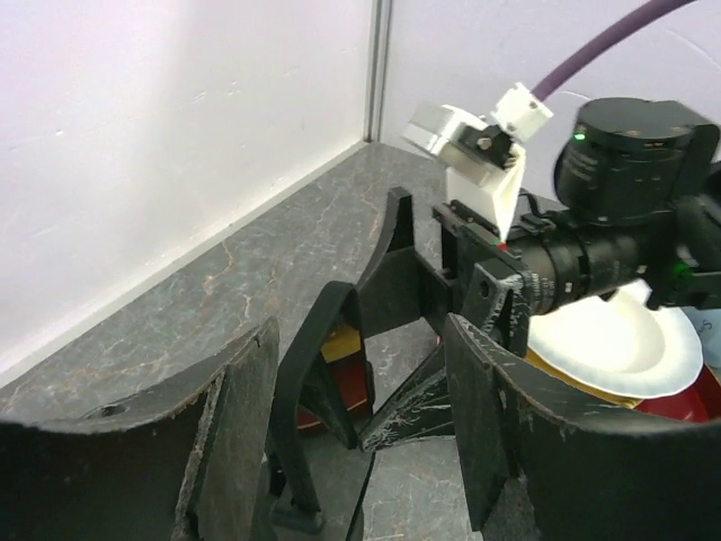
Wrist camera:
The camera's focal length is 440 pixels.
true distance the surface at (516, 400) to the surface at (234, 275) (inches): 21
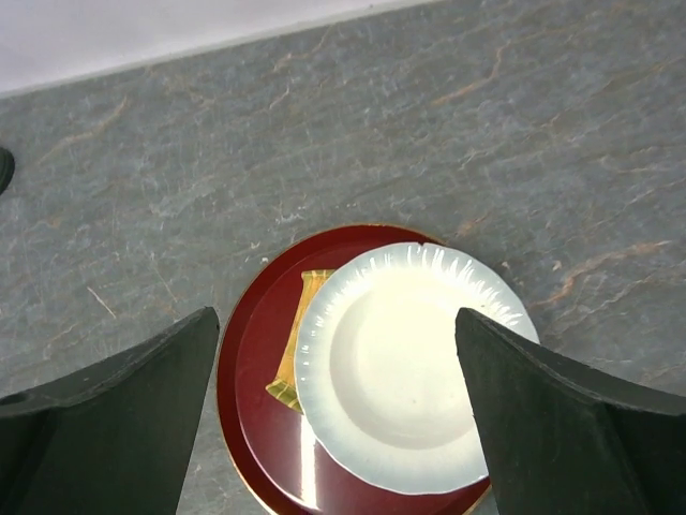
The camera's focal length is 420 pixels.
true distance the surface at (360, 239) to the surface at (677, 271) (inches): 12
